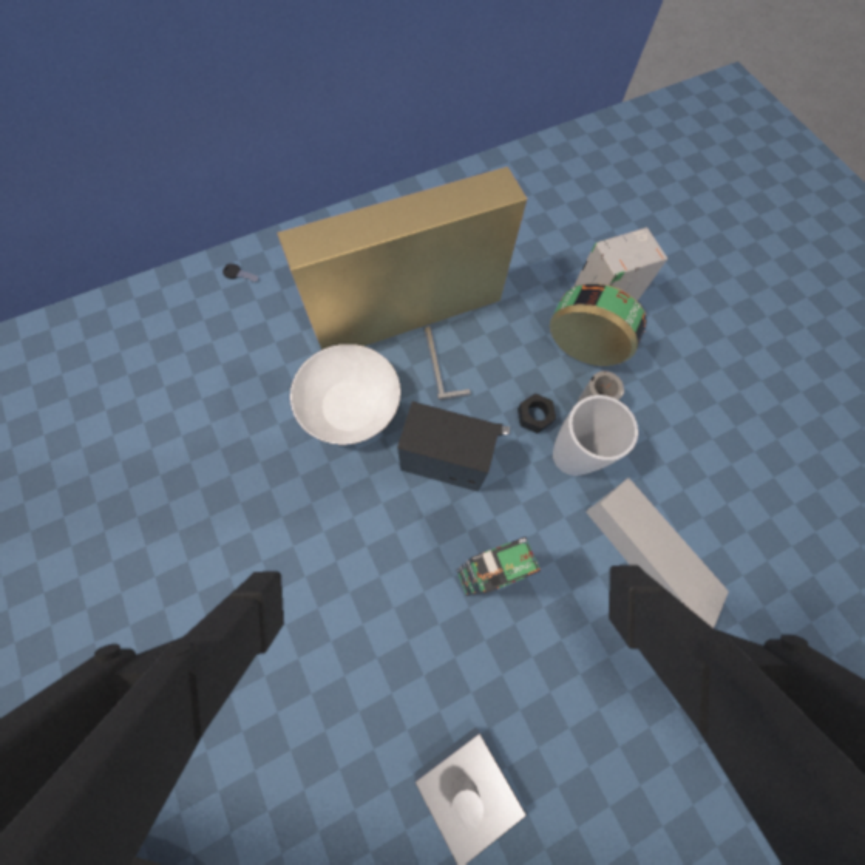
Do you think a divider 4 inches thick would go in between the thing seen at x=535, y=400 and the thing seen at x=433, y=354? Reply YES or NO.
NO
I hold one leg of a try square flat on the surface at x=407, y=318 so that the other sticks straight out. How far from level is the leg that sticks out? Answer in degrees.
Approx. 0°
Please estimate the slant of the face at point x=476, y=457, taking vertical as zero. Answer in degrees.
Approx. 90°
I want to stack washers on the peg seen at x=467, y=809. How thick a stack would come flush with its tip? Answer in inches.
Approx. 1 inch
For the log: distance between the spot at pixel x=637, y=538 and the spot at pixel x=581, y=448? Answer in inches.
Approx. 4 inches
